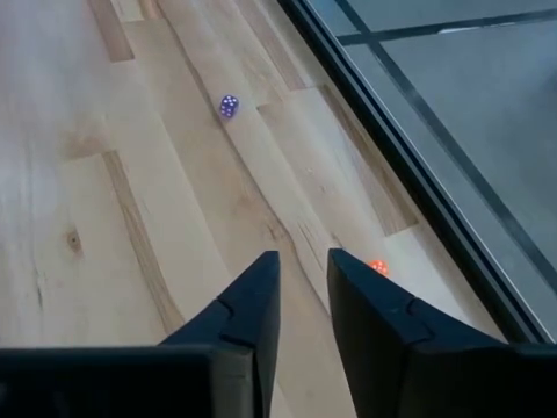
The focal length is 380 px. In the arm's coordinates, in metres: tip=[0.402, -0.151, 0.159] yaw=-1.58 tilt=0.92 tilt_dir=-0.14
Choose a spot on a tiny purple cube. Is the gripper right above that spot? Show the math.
Tiny purple cube: at (229, 102)
Spot straight below the gripper: (246, 365)
Error right in the image ≈ -0.028 m
Error up in the image ≈ 0.215 m
Image right, in the arm's axes = (cos(yaw), sin(yaw)) = (cos(-1.58), sin(-1.58)) = (-0.009, -1.000)
Image up, in the arm's axes = (-sin(yaw), cos(yaw)) = (1.000, -0.009)
Move = error right · image right + error up · image up = -0.028 · (-0.009, -1.000) + 0.215 · (1.000, -0.009) = (0.215, 0.026) m
Target = tip + move = (0.402, -0.151) + (0.215, 0.026) = (0.617, -0.125) m
Distance to move = √(0.215² + 0.026²) = 0.217 m
Lined up (within 0.02 m)? 0.217 ≥ 0.02, so no
